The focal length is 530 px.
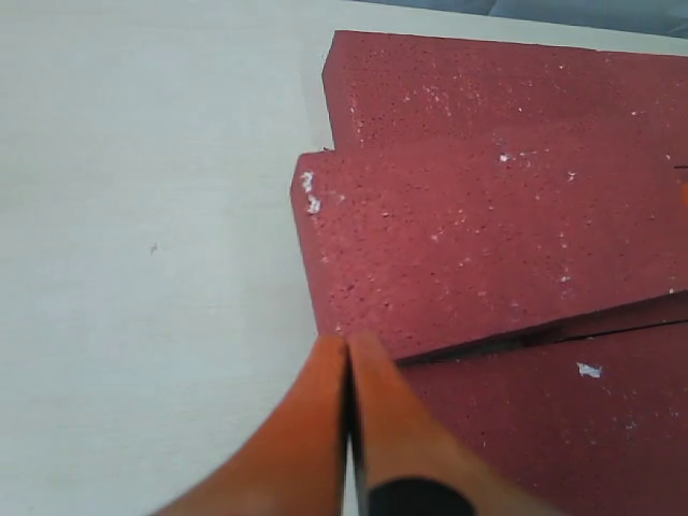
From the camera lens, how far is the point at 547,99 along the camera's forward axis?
416 millimetres

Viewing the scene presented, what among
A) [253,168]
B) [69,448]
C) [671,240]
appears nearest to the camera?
[69,448]

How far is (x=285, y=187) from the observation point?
0.380 metres

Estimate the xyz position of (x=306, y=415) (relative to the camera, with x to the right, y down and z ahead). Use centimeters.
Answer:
(-0.5, 2.8, 8.2)

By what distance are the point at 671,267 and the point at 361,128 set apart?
20.9 centimetres

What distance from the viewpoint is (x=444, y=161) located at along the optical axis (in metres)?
0.310

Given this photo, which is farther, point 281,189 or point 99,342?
point 281,189

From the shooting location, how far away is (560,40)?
0.532 metres

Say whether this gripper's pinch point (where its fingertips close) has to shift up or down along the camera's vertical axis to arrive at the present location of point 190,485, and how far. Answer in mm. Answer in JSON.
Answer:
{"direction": "down", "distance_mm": 104}

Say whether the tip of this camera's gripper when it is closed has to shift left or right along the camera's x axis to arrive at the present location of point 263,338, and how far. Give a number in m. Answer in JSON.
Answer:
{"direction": "left", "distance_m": 0.051}

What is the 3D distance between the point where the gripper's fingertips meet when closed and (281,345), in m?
0.220

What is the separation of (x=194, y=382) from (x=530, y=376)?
197 millimetres

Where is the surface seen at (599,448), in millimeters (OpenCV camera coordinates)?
(147, 123, 307)

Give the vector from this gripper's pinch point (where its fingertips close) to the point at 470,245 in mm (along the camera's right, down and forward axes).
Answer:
(68, -25, 171)

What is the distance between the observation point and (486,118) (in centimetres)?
39.0

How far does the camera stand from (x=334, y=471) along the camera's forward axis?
6.8 centimetres

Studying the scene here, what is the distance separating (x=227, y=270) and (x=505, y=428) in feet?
0.628

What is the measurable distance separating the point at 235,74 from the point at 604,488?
1.199ft

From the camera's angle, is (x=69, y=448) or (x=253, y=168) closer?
(x=69, y=448)

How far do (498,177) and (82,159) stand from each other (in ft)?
0.865

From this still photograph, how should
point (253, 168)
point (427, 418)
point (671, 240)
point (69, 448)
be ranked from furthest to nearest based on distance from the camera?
1. point (253, 168)
2. point (671, 240)
3. point (69, 448)
4. point (427, 418)

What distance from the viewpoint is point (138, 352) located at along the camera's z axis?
1.012 feet

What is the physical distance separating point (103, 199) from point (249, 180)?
0.095m

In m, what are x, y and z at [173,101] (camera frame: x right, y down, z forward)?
(-0.121, -0.095, 0.383)

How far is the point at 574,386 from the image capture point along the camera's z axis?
0.319 metres

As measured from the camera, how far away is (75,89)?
14.39 inches

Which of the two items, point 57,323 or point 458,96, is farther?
point 458,96
